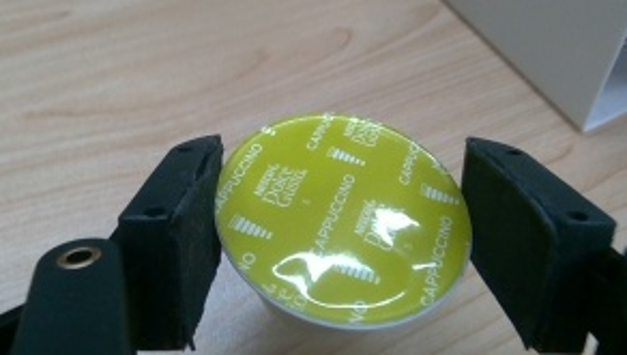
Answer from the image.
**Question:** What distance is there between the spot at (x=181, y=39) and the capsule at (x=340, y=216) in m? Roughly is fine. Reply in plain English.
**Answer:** In the real scene, the spot at (x=181, y=39) and the capsule at (x=340, y=216) are separated by 0.15 meters, point to point.

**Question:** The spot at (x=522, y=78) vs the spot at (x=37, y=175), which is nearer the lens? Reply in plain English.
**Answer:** Looking at the spot at (x=522, y=78) and the spot at (x=37, y=175), the camera sits closer to the spot at (x=37, y=175).

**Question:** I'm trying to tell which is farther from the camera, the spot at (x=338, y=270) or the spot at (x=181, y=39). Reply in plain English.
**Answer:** Comparing how far the spot at (x=338, y=270) and the spot at (x=181, y=39) are from the camera, the farther is the spot at (x=181, y=39).

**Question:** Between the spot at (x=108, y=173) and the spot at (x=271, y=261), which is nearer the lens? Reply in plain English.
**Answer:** Comparing the spot at (x=271, y=261) and the spot at (x=108, y=173), the smaller distance from the camera belongs to the spot at (x=271, y=261).

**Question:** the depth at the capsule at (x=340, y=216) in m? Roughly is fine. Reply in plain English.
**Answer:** In camera coordinates, the capsule at (x=340, y=216) has a depth of 0.09 meters.

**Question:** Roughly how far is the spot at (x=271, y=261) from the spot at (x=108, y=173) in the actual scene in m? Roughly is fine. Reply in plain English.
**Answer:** The vector from the spot at (x=271, y=261) to the spot at (x=108, y=173) has a length of 0.10 meters.

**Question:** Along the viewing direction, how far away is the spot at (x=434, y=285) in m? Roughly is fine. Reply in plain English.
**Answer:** The scene depth at the spot at (x=434, y=285) is 0.08 meters.

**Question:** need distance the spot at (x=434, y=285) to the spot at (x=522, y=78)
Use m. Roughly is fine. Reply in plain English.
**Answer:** A string stretched from the spot at (x=434, y=285) to the spot at (x=522, y=78) would measure 0.15 meters.

